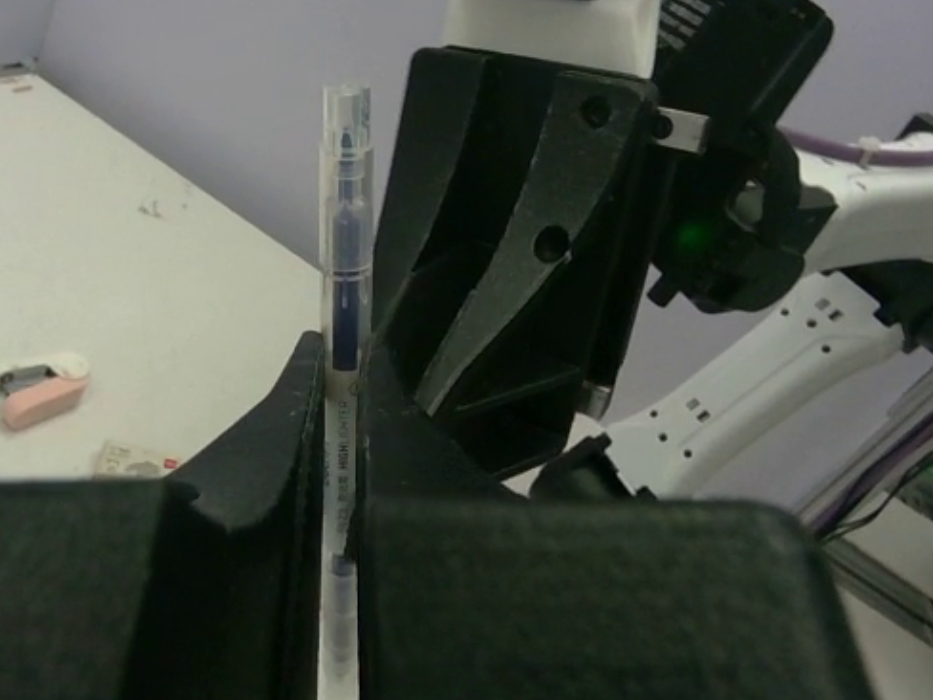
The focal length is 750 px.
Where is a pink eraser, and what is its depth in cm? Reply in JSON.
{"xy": [33, 406], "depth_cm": 49.1}
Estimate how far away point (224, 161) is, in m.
0.89
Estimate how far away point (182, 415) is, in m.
0.57
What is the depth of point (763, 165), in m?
0.27
